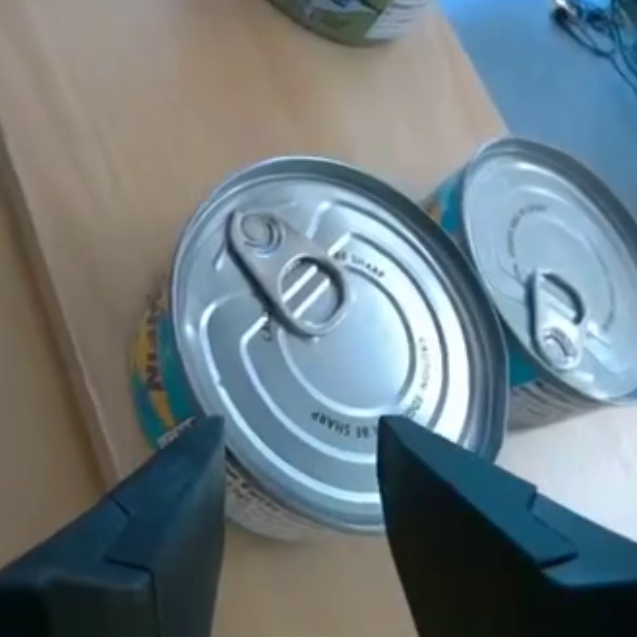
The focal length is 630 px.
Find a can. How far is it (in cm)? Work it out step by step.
Location: (535, 215)
Edges: (506, 138), (608, 404)
Size in the image = sqrt((608 - 506)**2 + (404 - 138)**2) = 285 px
Physical size ~ 8.2 cm
Distance = focal length * physical size / size in the image = 630 * 8.2 / 285 = 18.1 cm
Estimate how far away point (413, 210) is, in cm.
15.7
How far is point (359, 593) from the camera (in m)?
0.150
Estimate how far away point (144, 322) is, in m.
0.144
